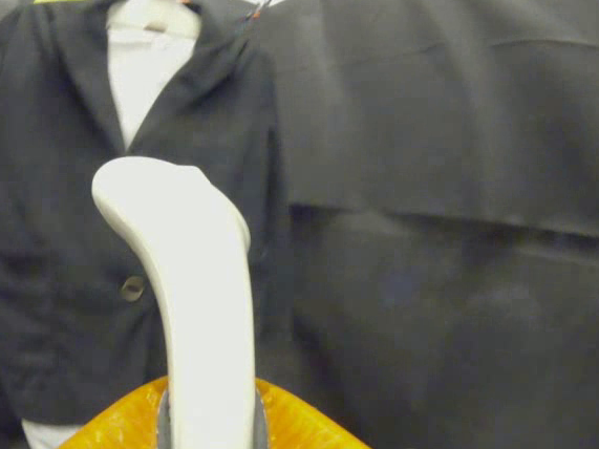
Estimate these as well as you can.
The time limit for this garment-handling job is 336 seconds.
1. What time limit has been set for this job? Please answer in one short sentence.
The time limit is 336 seconds.
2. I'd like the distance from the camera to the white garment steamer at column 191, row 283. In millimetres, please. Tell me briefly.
111 mm.
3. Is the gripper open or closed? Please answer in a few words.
Closed around an object
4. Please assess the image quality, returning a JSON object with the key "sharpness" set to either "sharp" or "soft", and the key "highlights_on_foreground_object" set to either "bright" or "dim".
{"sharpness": "soft", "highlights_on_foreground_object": "bright"}
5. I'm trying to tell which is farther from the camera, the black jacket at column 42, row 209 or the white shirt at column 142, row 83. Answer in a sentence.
The white shirt is deeper.
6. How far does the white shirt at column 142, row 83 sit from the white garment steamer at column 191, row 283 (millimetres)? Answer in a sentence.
The distance is about 324 mm.
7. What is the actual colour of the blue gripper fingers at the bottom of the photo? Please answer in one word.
Orange
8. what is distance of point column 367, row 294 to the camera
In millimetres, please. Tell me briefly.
634 mm.
